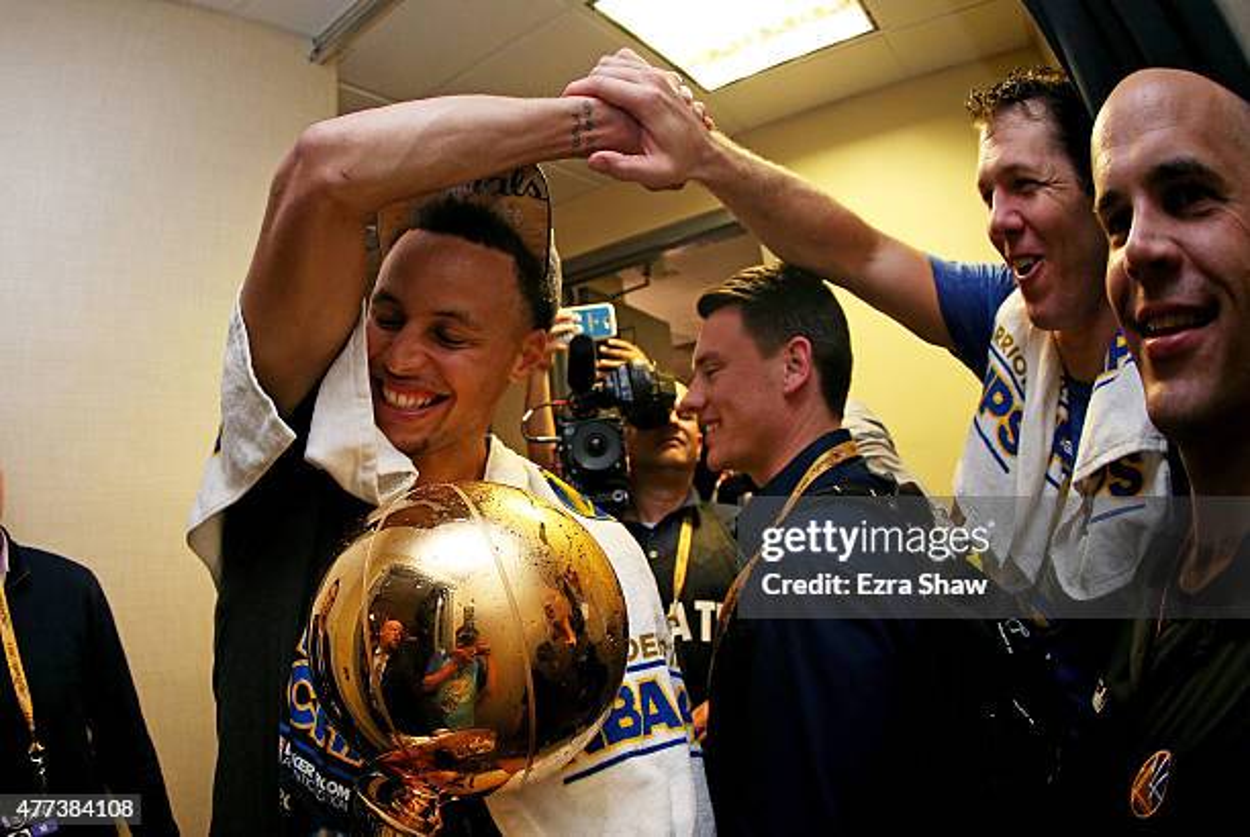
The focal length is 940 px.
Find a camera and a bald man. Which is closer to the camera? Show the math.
Camera: at (607, 421), depth ≈ 146.0 cm
Bald man: at (1204, 413), depth ≈ 75.4 cm
Comparison: 75.4 < 146.0
Closer: bald man
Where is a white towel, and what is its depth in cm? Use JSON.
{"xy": [1038, 478], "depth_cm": 108.8}
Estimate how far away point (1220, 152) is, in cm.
77.8
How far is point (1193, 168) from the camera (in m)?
0.776
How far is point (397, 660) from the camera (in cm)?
58.4
